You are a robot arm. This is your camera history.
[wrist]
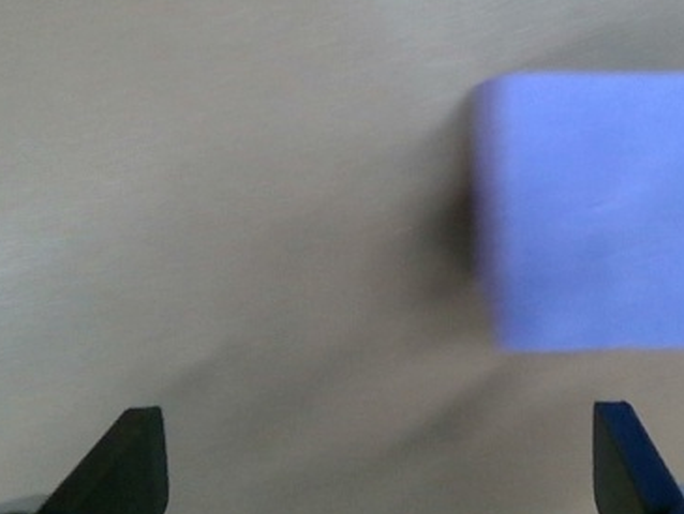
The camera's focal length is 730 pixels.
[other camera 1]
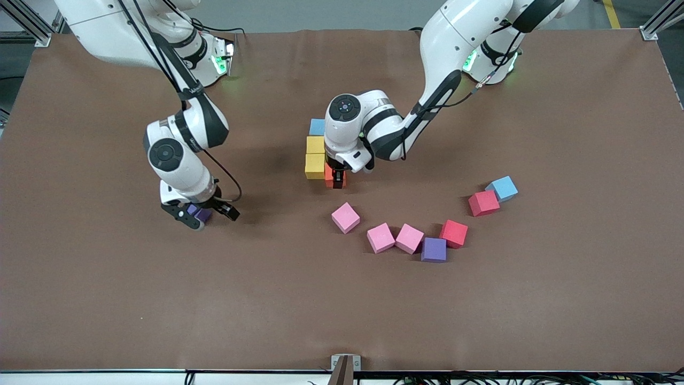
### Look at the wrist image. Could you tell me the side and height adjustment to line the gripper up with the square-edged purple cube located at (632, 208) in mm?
The move is 52 mm right and 50 mm up.

